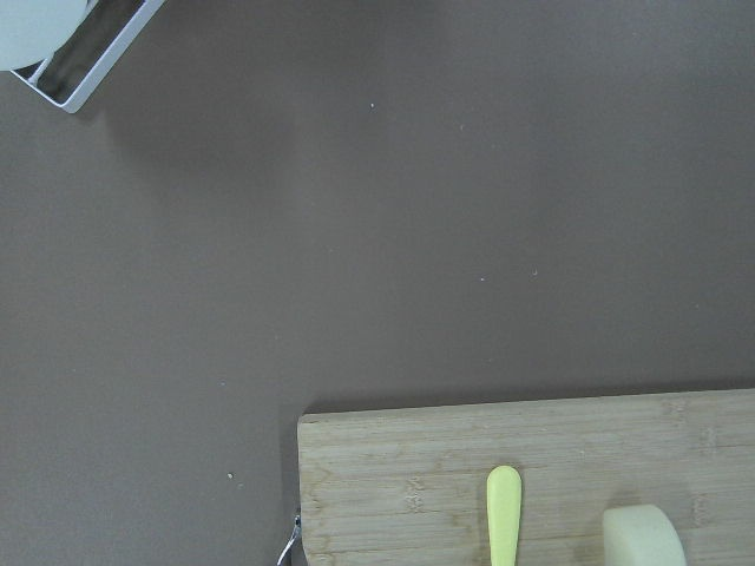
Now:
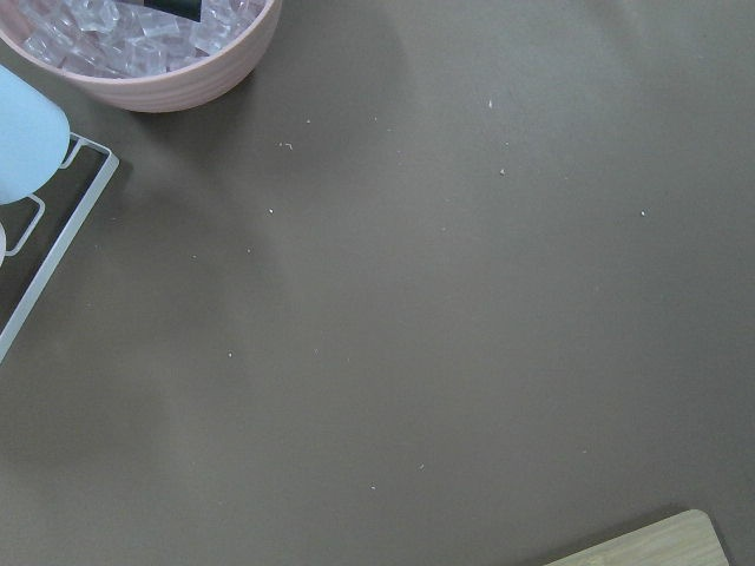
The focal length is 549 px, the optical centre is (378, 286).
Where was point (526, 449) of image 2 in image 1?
[642, 287]
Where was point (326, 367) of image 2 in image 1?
[467, 147]
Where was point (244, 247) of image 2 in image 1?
out of view
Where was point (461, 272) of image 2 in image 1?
[637, 88]
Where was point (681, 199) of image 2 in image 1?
out of view
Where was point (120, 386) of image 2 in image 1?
[252, 105]
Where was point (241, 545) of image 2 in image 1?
[342, 295]
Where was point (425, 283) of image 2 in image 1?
[595, 88]
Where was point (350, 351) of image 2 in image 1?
[497, 138]
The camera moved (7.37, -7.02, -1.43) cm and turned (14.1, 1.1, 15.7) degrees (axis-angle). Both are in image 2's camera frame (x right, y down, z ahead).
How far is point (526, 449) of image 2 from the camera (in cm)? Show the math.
Match in image 1: (642, 287)
Lens distortion: small
With the camera's turn undone = (642, 287) rotated by (-14.1, -1.1, -15.7) degrees = (642, 351)
Parallax in x = 642 - 526 = 116 px
Pixels from centre = 642 - 378 = 264 px
Depth = (focal length * move right - pixels from centre * move ahead) / parallax = (549 * 7.37 - 264 * (-1.43)) / 116 = (4046.13 - (-377.52)) / 116 = 4423.65 / 116 = 38.1 cm
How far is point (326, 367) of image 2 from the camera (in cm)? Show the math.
Match in image 1: (467, 147)
Lens distortion: small
With the camera's turn undone = (467, 147) rotated by (-14.1, -1.1, -15.7) degrees = (432, 267)
Parallax in x = 432 - 326 = 106 px
Pixels from centre = 432 - 378 = 54 px
Depth = (focal length * move right - pixels from centre * move ahead) / parallax = (549 * 7.37 - 54 * (-1.43)) / 106 = (4046.13 - (-77.22)) / 106 = 4123.35 / 106 = 38.9 cm
